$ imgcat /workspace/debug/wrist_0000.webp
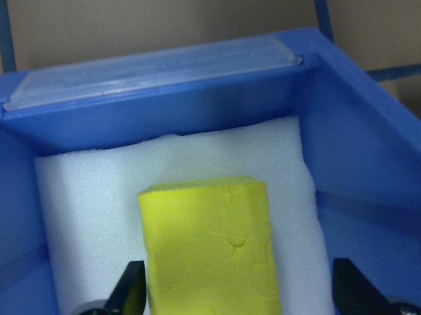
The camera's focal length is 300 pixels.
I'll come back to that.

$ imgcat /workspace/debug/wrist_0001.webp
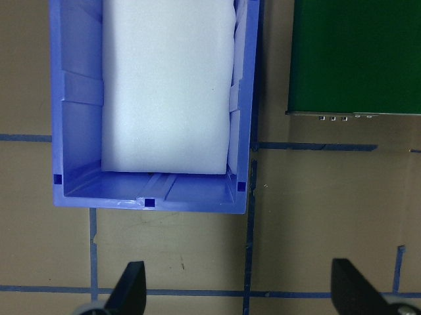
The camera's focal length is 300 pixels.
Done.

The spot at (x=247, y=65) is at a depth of 30.0 cm.
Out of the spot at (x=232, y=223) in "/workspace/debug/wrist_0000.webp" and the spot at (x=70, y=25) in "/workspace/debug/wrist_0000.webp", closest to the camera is the spot at (x=232, y=223) in "/workspace/debug/wrist_0000.webp".
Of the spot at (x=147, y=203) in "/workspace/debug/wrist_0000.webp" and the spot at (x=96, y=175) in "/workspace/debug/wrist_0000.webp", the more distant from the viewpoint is the spot at (x=96, y=175) in "/workspace/debug/wrist_0000.webp".
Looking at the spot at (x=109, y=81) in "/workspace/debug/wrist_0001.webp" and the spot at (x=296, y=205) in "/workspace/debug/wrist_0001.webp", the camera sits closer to the spot at (x=109, y=81) in "/workspace/debug/wrist_0001.webp".
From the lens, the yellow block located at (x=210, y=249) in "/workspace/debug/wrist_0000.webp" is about 14.0 cm away.
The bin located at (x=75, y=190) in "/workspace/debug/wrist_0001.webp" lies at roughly 33.3 cm from the camera.
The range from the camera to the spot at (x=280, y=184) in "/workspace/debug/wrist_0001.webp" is 45.8 cm.
